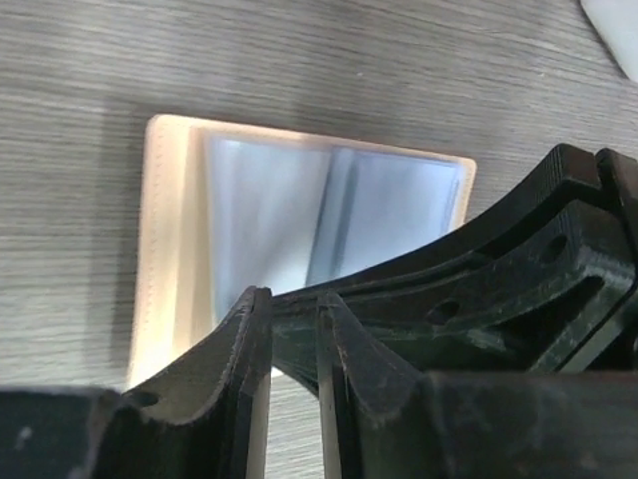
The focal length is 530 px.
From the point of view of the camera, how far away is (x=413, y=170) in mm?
224

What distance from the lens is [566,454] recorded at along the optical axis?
0.104ft

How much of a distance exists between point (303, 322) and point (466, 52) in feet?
0.475

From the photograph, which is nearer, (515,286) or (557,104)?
(515,286)

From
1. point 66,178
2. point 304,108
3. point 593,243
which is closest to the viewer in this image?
point 593,243

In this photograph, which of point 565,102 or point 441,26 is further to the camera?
point 565,102

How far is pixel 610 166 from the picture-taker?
5.36 inches

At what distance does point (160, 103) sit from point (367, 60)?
0.276 feet

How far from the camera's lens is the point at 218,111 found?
7.27 inches

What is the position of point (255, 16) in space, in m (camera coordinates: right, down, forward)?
(-0.022, -0.078, 0.181)

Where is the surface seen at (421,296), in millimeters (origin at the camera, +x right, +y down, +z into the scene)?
(28, 16, 146)

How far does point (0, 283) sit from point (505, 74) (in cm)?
22.6

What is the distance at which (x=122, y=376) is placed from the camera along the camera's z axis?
196 mm

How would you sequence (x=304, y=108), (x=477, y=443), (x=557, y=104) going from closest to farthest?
(x=477, y=443), (x=304, y=108), (x=557, y=104)

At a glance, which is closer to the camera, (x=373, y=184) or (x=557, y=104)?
(x=373, y=184)

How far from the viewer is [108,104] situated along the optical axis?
166 millimetres

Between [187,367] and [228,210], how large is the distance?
0.103 m

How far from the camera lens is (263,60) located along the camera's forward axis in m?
0.187

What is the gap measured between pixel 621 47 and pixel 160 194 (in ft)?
0.780

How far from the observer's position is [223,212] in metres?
0.187

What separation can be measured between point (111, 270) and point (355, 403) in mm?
137

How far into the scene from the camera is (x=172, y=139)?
0.174 m

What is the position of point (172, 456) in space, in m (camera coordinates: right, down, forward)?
(-0.013, 0.019, 0.045)
